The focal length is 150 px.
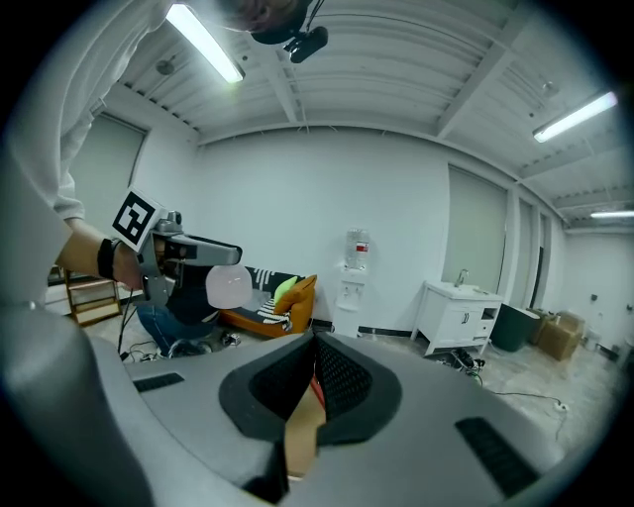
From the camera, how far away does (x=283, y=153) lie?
1519 millimetres

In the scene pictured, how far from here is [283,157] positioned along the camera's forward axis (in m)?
1.526

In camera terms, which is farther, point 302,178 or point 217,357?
point 302,178

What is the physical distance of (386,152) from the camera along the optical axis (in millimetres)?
1432

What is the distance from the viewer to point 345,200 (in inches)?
60.36

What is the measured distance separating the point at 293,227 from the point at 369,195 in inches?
34.88

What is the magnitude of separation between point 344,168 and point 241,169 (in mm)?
1235

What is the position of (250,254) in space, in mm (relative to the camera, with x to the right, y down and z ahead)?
(-806, 21, 1682)

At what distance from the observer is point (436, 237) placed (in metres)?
1.452

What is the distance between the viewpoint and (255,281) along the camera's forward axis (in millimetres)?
1512

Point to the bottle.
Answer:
[229, 286]

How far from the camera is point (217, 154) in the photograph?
1577 mm

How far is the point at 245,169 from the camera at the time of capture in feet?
5.173

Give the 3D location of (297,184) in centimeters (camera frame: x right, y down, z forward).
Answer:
(-22.7, -75.6, 155.7)

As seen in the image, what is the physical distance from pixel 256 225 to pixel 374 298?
1584mm

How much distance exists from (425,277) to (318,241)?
129.5 centimetres

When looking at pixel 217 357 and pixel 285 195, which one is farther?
pixel 285 195
